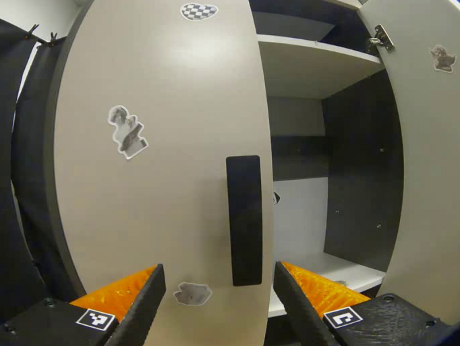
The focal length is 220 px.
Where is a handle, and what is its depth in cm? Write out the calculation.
Location: (241, 165)
Edge pixels: (228, 221), (261, 219)
Apparent size = √((261 − 228)² + (221 − 219)²) = 33 px
Real size ≈ 2.9 cm
Distance = focal length × real size ÷ apparent size = 220 × 2.9 ÷ 33 = 19.3 cm
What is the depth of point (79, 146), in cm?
19.1
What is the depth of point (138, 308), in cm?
8.4
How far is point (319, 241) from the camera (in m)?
0.525
